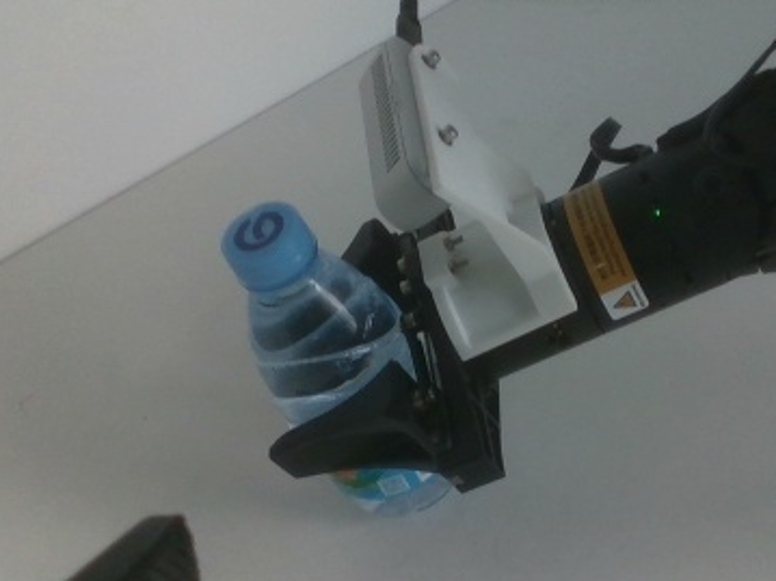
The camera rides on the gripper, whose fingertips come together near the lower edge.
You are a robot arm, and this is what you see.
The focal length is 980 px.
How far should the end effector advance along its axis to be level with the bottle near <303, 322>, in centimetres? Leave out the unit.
23.5
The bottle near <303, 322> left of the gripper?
Yep
